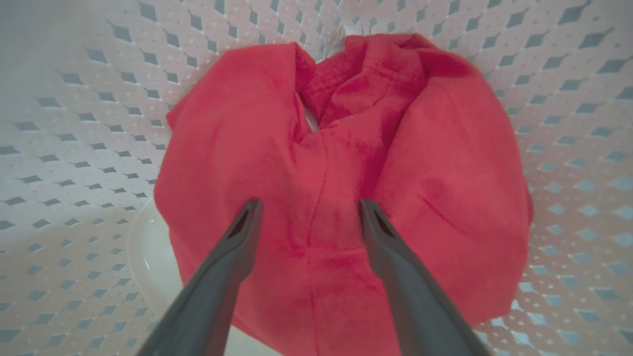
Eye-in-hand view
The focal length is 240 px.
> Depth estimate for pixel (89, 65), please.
around 0.090 m
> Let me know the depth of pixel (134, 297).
around 0.180 m
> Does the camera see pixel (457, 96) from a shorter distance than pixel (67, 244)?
yes
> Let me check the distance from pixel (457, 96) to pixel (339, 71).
around 0.069 m
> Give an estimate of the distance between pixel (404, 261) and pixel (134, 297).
around 0.212 m
